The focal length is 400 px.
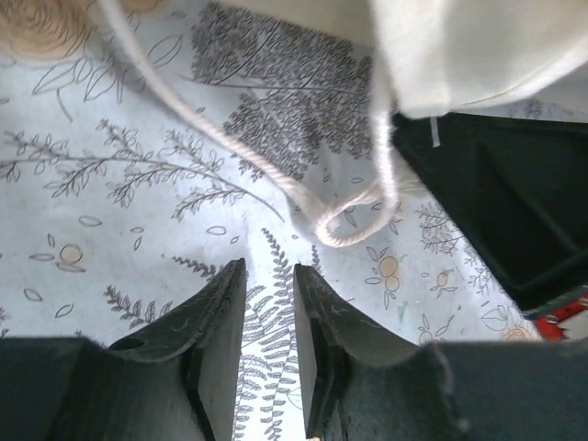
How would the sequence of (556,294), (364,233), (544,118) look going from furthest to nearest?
(544,118)
(364,233)
(556,294)

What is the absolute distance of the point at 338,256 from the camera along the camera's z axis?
0.669 ft

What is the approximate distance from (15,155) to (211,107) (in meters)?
0.079

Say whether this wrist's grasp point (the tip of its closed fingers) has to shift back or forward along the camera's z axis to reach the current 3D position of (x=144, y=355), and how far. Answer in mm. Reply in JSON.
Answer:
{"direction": "back", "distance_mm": 83}

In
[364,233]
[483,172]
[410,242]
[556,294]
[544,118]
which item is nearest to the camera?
[556,294]

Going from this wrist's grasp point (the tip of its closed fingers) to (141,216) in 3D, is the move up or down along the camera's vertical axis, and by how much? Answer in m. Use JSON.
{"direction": "up", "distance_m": 0.022}

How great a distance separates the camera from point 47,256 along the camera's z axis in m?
0.142

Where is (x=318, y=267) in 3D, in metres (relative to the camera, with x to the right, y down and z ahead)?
(0.012, 0.024, 0.199)

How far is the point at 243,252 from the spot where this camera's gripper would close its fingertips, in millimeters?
34

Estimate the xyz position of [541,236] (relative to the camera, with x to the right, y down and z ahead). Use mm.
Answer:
(85, 6, 138)

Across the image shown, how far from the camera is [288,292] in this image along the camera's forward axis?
0.190 meters

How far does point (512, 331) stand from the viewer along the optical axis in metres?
0.270

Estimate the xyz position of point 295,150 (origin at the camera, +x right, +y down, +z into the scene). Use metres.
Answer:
(0.000, -0.034, 0.195)

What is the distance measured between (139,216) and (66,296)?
40 mm

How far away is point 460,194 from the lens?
0.490 ft

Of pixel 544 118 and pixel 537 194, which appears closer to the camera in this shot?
pixel 537 194

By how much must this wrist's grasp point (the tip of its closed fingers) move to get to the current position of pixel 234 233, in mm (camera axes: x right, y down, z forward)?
(-18, -14, 29)

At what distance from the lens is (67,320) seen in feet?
0.473

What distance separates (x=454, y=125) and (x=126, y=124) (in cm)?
12.8

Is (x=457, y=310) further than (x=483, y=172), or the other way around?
(x=457, y=310)

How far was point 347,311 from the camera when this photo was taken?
0.097 m

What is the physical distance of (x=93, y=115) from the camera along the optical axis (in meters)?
0.151

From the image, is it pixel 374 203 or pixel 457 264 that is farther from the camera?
pixel 457 264

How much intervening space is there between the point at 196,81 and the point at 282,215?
0.072 meters

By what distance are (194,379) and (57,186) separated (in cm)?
11.9

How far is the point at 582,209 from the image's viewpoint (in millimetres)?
134
